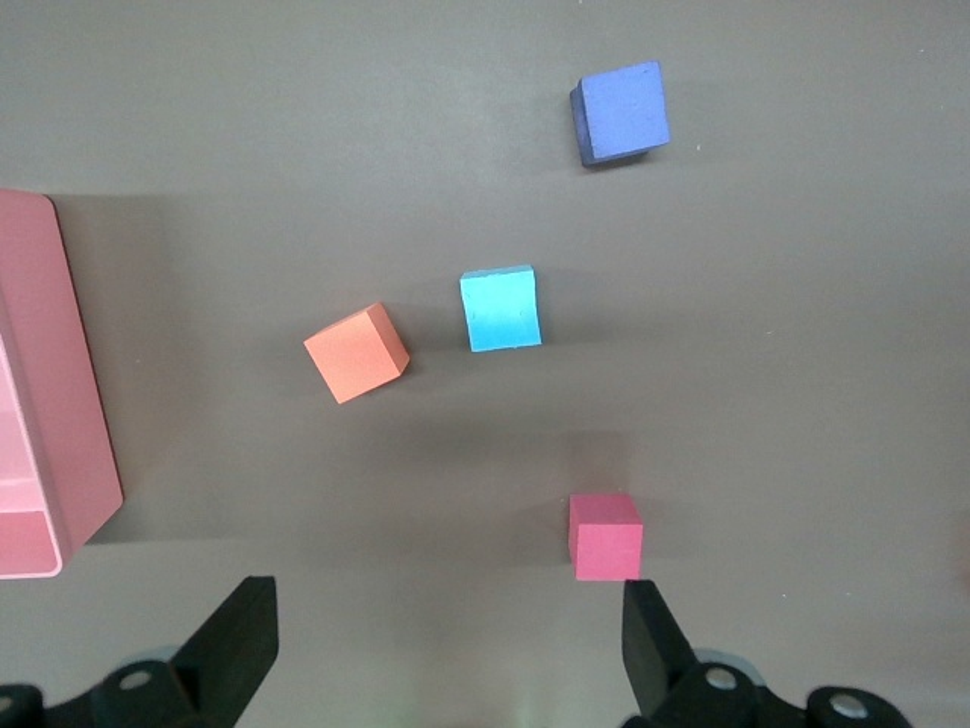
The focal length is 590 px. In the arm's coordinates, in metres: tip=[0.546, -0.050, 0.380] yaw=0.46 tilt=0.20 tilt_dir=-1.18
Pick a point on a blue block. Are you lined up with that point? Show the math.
Blue block: at (500, 294)
Spot straight below the gripper: (481, 331)
Error right in the image ~ 0.016 m
Error up in the image ~ 0.029 m
Image right, in the arm's axes = (cos(yaw), sin(yaw)) = (cos(0.46), sin(0.46)) = (0.896, 0.444)
Image up, in the arm's axes = (-sin(yaw), cos(yaw)) = (-0.444, 0.896)
Move = error right * image right + error up * image up = 0.016 * (0.896, 0.444) + 0.029 * (-0.444, 0.896) = (0.001, 0.033) m
Goal = tip + move = (0.546, -0.050) + (0.001, 0.033) = (0.547, -0.017) m
Length of the move = sqrt(0.001**2 + 0.033**2) = 0.033 m
Lined up (within 0.02 m)? 0.033 >= 0.02, so no
